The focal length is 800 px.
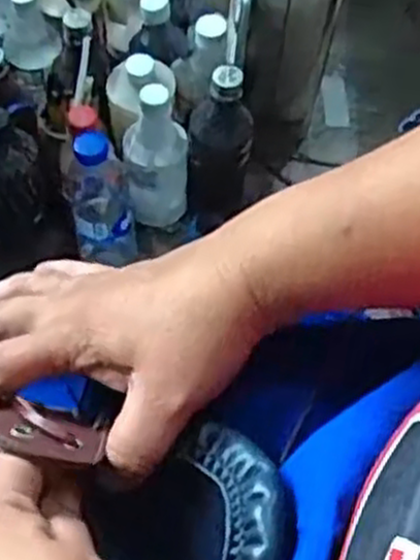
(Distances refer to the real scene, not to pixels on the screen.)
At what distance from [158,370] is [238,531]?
0.224 ft

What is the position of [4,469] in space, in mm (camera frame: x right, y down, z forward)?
(-76, 70, 287)

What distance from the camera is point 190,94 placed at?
0.91 meters

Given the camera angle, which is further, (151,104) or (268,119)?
(268,119)

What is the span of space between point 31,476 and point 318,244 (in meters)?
0.14

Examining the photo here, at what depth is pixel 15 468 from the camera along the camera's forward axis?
289 millimetres

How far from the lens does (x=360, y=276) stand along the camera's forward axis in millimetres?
322

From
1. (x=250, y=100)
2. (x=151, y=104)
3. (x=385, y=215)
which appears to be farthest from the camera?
(x=250, y=100)

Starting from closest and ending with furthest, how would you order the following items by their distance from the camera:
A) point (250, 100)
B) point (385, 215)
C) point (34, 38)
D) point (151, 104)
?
point (385, 215), point (151, 104), point (34, 38), point (250, 100)

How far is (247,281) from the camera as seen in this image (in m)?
0.32

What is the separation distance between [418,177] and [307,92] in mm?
737

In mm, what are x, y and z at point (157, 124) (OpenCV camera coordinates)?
(-54, -158, 816)

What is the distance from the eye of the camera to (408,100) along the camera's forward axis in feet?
3.45

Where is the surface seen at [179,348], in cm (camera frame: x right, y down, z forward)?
(-1.2, 2.7, 31.8)

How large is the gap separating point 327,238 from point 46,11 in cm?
68.7

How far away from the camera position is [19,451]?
11.59 inches

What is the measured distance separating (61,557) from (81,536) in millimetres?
27

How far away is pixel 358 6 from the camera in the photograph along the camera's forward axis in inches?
43.54

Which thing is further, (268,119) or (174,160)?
(268,119)

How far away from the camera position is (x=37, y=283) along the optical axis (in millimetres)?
374

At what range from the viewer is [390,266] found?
0.32m

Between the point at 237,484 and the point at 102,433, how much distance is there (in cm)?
6.2

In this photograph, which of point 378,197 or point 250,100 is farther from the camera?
point 250,100
